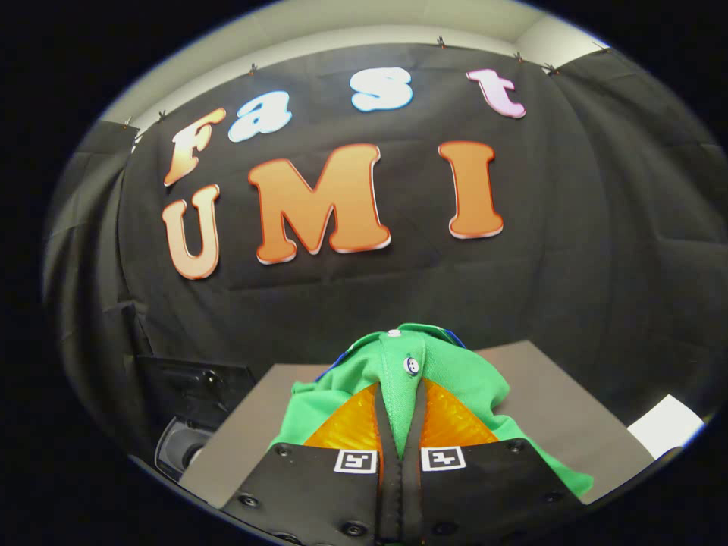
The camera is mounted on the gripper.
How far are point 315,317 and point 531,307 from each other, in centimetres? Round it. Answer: 66 cm
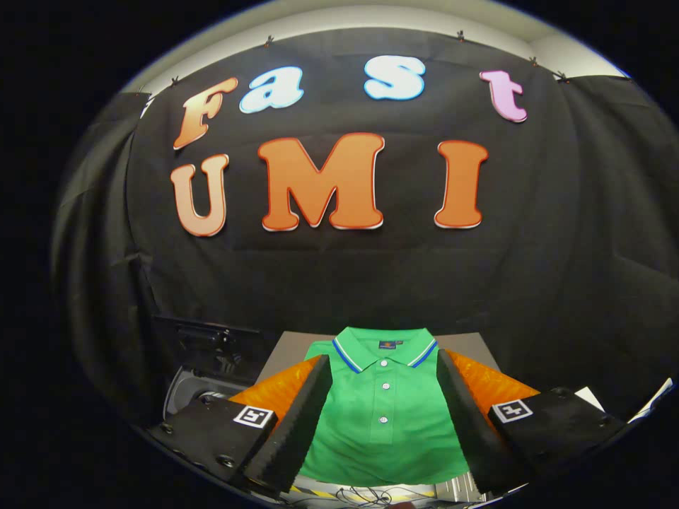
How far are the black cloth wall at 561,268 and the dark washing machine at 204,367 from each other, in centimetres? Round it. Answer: 135 cm
